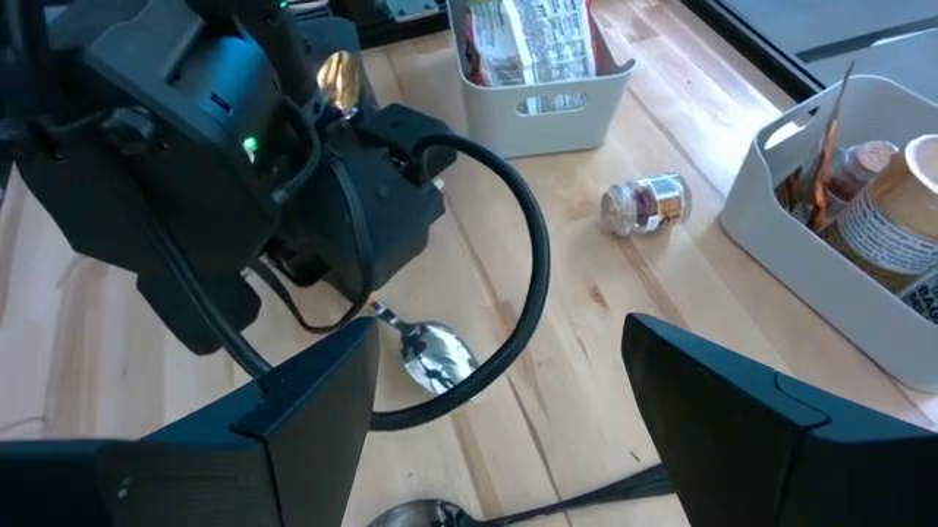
To switch this shot from landscape to portrait, suppose you rotate it a quarter turn to the right, clockwise. Would the small jar at <647, 204> then sit below or above the utensil at <441, 360>?
Below
When the gripper slides sideways to push the small jar at <647, 204>, which side of the gripper trails, left or right, from the camera's view?
Left
Looking from the bottom of the picture upward, is the utensil at <441, 360> seen earlier than the small jar at <647, 204>?
Yes
